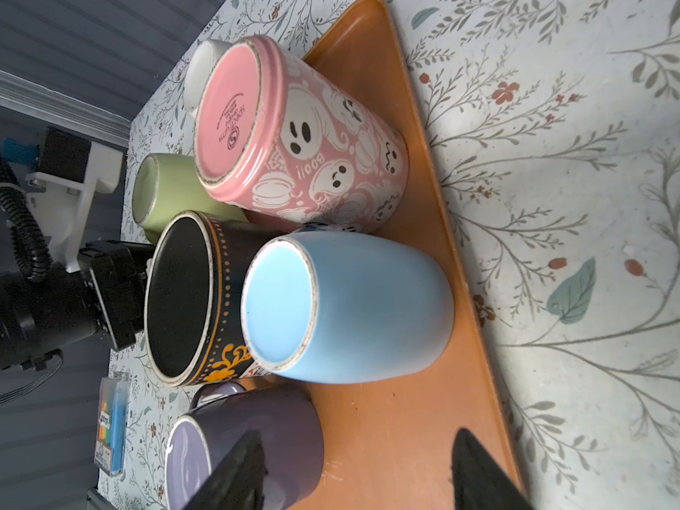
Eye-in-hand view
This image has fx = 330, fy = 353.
> To pan the camera from the pink mug @ (298, 156) toward the light green mug @ (169, 190), which way should it not turn, right or left?
right
> Suppose both were swapped for identical balls at the same spots. Which ball would appear larger, the pink mug @ (298, 156) or the light green mug @ (169, 190)?
the pink mug
> To put a marker next to the pink mug @ (298, 156) on the side farthest from the light green mug @ (169, 190), should it go on the right or left of the pink mug @ (298, 156) in the photo?
right
> With one ping from a sonar on the camera, would it pick up the echo off the light green mug @ (169, 190) before the one off the light blue mug @ (347, 299)?
no
